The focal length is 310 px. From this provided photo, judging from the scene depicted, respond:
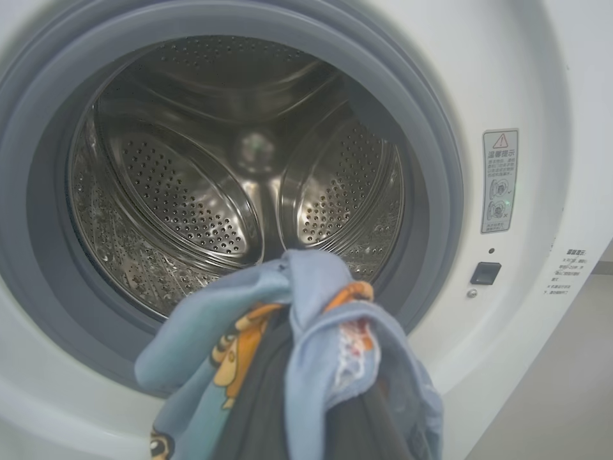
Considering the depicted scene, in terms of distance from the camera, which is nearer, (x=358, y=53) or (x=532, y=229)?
(x=358, y=53)

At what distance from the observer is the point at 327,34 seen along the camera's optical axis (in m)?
0.15

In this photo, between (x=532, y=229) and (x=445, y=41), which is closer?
(x=445, y=41)

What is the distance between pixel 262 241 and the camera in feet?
1.94

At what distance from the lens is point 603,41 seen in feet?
0.52

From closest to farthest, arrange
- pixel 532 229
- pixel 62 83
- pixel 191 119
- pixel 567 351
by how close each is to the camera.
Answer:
pixel 62 83 → pixel 532 229 → pixel 191 119 → pixel 567 351

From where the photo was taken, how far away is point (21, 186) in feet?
0.57

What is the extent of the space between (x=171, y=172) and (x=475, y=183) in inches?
18.02

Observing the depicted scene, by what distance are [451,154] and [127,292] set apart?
312 mm

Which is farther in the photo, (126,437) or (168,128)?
(168,128)

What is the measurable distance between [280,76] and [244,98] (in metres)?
0.06

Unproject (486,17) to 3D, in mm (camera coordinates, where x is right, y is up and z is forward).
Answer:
(96, 113, 158)

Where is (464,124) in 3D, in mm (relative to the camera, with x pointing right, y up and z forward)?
(98, 66, 190)

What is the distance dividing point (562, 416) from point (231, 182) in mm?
844

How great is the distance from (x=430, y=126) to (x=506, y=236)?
11.9cm

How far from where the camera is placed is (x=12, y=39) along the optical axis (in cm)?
14.1

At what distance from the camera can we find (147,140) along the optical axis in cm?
48.6

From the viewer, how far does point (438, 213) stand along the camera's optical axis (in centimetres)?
21.9

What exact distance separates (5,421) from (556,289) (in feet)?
1.52

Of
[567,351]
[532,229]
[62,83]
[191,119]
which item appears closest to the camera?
[62,83]

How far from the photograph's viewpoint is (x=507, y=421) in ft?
2.06

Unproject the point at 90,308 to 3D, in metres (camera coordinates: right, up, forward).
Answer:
(-0.172, -0.063, 0.255)

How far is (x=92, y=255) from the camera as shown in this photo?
283 millimetres
